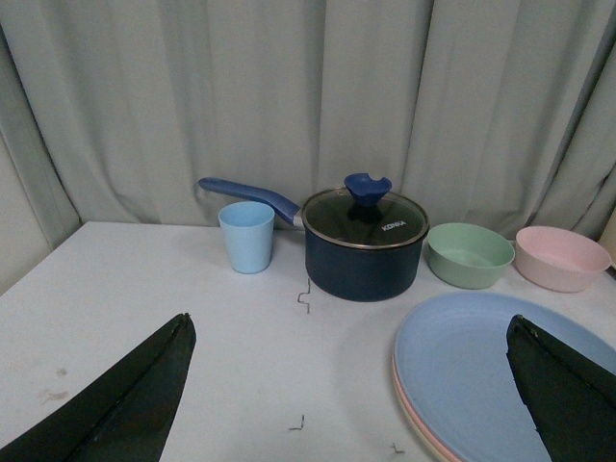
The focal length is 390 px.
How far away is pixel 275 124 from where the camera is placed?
0.53 meters

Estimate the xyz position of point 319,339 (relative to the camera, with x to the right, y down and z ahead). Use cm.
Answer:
(1.3, 11.9, 44.8)

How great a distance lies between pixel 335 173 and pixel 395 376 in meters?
0.31

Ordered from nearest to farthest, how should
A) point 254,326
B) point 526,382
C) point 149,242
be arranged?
point 526,382 < point 254,326 < point 149,242

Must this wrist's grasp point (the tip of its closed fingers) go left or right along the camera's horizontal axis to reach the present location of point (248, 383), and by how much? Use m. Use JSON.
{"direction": "left", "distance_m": 0.070}

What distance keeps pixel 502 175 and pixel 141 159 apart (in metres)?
0.55

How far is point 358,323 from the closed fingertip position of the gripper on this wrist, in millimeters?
383

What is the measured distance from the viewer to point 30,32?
475 mm

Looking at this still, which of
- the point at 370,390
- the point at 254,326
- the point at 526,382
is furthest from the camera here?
the point at 254,326

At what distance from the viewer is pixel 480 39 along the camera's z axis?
0.45m

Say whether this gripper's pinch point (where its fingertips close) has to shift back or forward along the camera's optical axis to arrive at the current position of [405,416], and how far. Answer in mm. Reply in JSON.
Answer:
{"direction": "forward", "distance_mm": 258}

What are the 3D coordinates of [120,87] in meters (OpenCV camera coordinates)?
(-0.256, -0.205, 0.522)

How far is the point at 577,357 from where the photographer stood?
0.268 ft

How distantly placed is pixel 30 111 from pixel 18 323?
11.67 inches

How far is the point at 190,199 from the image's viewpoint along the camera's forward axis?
0.62m

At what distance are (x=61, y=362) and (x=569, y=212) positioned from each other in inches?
28.27

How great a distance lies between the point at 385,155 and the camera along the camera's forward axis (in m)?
0.56

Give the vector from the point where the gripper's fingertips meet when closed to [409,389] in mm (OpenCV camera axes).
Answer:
(87, 123, 260)

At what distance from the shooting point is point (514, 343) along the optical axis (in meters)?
0.10

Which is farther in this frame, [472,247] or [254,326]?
[472,247]

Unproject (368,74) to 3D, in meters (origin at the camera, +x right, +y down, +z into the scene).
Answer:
(0.077, -0.208, 0.490)

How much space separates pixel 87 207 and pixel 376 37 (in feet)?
1.74

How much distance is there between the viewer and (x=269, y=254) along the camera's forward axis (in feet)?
1.83

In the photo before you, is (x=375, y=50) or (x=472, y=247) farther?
(x=472, y=247)

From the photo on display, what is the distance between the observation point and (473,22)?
0.44m

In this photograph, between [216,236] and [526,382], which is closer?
[526,382]

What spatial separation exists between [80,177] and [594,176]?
0.78m
